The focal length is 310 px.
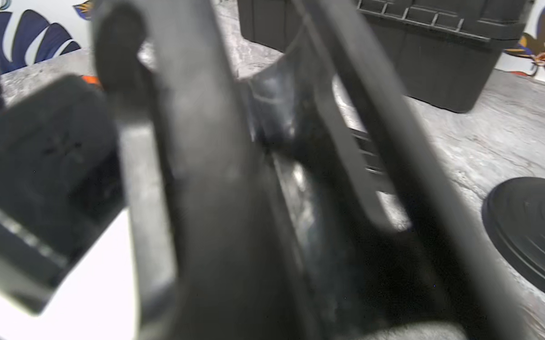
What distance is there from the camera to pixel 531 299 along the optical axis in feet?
0.789

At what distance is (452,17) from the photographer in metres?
0.324

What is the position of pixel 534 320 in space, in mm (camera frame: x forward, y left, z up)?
(231, -179, -94)

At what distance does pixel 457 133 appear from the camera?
1.211ft

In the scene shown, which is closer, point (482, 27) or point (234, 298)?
point (234, 298)

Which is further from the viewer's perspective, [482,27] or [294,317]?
[482,27]

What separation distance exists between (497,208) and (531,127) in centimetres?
17.8

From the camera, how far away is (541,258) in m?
0.244

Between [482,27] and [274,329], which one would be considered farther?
[482,27]

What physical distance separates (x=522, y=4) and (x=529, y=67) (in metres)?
0.250

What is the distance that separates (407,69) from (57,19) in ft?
2.041

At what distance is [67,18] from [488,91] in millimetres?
737

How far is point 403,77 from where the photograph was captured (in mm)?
406

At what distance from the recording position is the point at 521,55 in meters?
0.485

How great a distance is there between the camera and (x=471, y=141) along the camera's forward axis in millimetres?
361

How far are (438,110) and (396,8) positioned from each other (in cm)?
13.7

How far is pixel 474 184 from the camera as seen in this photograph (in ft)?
1.036

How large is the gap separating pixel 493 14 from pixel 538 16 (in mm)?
224

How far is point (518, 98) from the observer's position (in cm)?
42.5

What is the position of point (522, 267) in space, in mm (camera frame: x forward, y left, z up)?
(250, -189, -67)

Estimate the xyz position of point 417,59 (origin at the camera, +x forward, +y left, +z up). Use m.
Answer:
(0.379, -0.183, 0.132)
